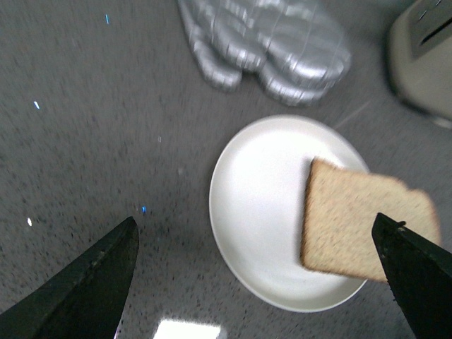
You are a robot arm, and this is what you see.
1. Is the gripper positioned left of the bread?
Yes.
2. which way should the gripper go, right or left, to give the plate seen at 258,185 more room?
Left.
